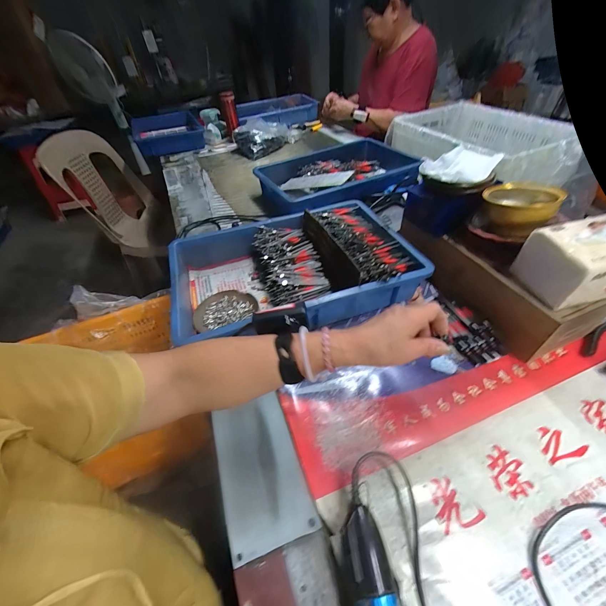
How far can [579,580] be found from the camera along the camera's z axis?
0.890 feet

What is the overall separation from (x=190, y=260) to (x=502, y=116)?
120.7 centimetres

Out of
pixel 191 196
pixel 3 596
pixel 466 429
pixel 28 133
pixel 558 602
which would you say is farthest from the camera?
pixel 28 133

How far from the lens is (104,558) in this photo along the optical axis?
0.197 meters

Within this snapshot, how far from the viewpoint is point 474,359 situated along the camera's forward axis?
44.1cm

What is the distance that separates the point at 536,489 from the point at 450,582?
0.146 meters

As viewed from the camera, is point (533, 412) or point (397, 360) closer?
point (397, 360)

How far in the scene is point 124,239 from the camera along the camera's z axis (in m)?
1.255

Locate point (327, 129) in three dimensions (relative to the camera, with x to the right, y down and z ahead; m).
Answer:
(0.113, -0.815, 1.331)

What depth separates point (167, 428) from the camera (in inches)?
25.23

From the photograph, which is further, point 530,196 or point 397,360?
point 530,196

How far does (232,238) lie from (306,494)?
49.0cm

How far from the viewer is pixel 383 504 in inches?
12.44

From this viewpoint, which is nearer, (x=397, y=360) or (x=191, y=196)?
(x=397, y=360)

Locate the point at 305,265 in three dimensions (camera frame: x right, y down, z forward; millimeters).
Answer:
(5, -73, 555)

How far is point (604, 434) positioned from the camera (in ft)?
1.176

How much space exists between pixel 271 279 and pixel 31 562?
0.426 m

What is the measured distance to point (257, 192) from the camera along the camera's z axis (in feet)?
2.954

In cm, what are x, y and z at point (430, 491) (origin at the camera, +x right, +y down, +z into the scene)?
(14.7, 21.6, 32.6)

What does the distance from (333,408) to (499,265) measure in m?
0.336

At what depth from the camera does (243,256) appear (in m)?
0.642

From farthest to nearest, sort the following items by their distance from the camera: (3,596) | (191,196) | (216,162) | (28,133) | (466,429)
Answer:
(28,133), (216,162), (191,196), (466,429), (3,596)

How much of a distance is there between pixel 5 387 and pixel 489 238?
22.17 inches
